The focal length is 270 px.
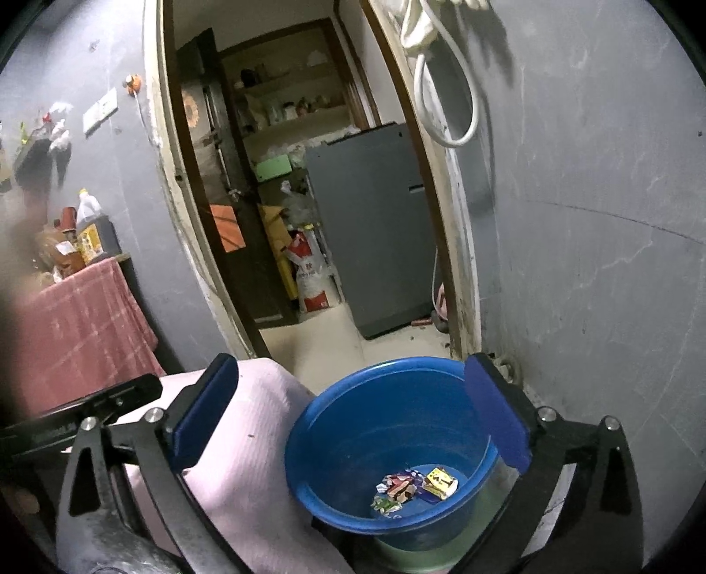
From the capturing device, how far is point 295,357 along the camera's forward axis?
126.2cm

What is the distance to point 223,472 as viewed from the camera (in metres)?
0.172

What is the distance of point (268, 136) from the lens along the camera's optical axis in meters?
1.683

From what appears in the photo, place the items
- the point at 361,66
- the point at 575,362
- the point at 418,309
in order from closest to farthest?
the point at 575,362 < the point at 418,309 < the point at 361,66

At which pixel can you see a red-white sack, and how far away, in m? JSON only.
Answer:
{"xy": [311, 274], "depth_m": 1.624}

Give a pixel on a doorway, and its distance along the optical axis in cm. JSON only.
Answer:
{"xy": [309, 221], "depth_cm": 166.7}

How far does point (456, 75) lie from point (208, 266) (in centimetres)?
87.1

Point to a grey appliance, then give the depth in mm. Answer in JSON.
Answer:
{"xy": [375, 230], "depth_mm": 1055}

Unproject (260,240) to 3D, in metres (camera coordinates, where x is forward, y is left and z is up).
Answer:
(1.448, 0.485, 0.226)

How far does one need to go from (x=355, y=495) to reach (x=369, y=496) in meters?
0.045

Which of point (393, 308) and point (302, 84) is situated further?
point (302, 84)

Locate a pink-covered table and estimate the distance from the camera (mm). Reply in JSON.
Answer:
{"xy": [247, 446], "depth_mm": 211}

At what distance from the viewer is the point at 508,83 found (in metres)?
0.392

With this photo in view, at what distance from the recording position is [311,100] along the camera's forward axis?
5.369 ft

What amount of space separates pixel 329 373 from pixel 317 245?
0.830 m

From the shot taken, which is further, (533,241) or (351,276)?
(351,276)

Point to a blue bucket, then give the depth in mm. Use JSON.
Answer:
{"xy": [397, 424], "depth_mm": 420}

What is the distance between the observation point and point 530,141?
422 mm

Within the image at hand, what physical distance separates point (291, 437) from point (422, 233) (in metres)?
0.962

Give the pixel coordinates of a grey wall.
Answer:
(596, 265)

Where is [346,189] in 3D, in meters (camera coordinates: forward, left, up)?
(0.990, 0.007, 0.346)

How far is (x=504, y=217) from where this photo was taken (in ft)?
2.081

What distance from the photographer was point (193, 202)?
66.0 cm
